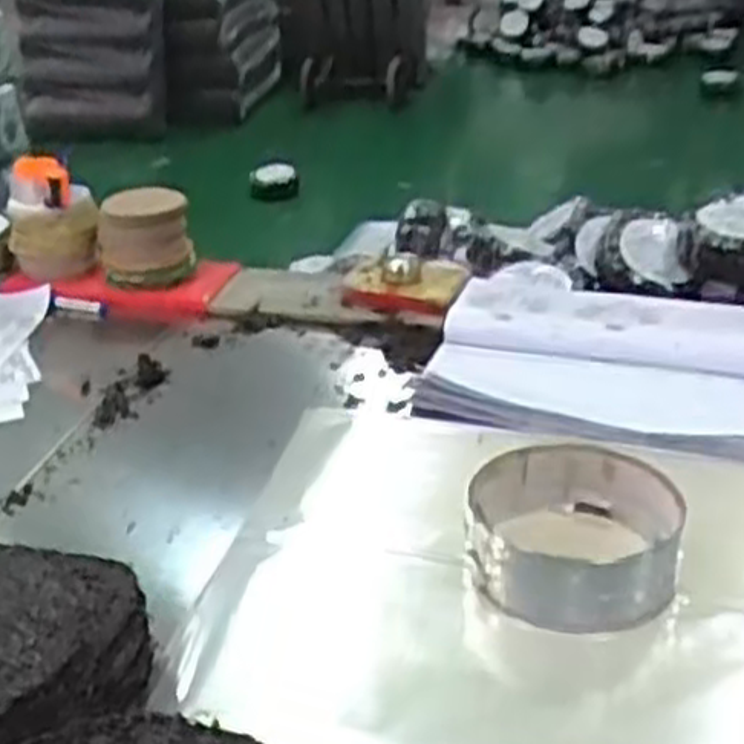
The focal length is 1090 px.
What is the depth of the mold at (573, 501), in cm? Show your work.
Edge pixels: (465, 535), (683, 535)
Actual span ≈ 22.1 cm
Span in the image = 683 − 465 = 218 px
Depth = focal length × actual span / span in the image = 1090 × 22.1 / 218 = 110.5 cm
